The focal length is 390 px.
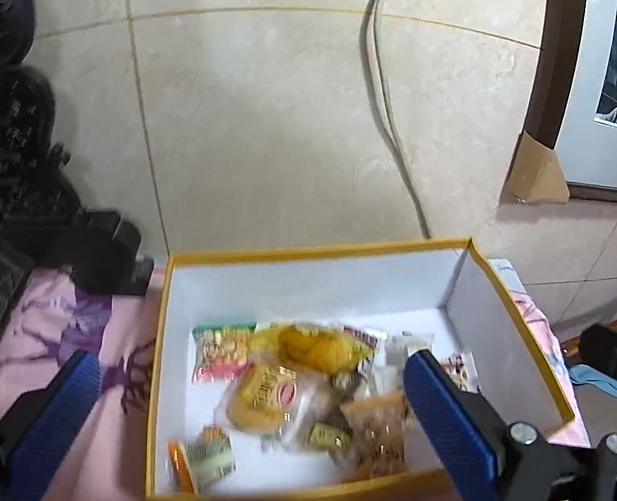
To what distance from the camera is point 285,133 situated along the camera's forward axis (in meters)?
0.423

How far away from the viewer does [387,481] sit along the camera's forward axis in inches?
8.08

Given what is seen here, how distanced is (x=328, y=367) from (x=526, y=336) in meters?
0.192

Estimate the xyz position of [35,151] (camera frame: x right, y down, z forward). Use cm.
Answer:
(-27.8, -10.4, 31.4)

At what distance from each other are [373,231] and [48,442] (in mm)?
488

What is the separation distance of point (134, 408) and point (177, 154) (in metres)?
0.293

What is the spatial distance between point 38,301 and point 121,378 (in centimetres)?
17.8

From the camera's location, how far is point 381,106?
0.410 meters

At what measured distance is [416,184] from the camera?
48.1 centimetres

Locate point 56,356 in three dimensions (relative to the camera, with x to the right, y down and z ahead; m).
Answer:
(-0.291, 0.128, 0.368)

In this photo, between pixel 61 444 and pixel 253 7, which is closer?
pixel 61 444

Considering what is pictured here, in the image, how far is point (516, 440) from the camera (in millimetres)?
69

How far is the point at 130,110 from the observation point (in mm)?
382

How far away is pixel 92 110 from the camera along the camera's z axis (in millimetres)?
375

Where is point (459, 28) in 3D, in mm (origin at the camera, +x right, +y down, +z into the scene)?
(177, -240, 350)

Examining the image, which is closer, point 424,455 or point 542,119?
point 424,455

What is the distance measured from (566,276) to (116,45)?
82.1cm

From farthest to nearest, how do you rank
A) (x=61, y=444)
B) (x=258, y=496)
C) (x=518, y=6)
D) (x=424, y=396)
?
(x=518, y=6) > (x=258, y=496) > (x=424, y=396) > (x=61, y=444)

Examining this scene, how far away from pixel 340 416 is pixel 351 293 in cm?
13.9

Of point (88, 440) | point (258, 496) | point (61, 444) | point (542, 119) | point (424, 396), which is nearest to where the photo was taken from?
point (61, 444)

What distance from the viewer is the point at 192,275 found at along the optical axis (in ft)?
1.203

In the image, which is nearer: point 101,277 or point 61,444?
point 61,444

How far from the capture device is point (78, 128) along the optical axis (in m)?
0.386
